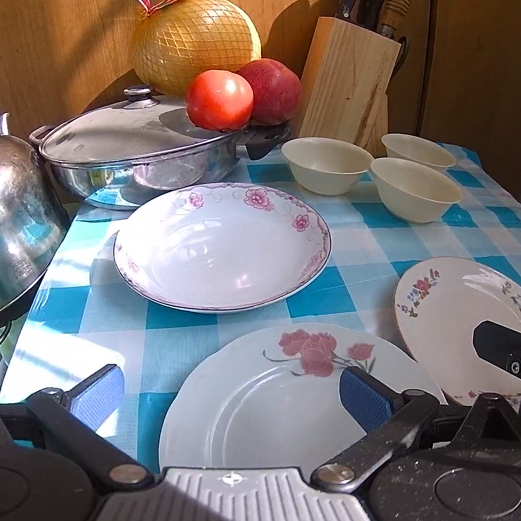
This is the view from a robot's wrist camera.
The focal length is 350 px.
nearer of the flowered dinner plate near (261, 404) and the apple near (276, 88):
The flowered dinner plate
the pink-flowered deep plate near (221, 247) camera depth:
32.5 centimetres
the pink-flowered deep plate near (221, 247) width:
17.5 centimetres
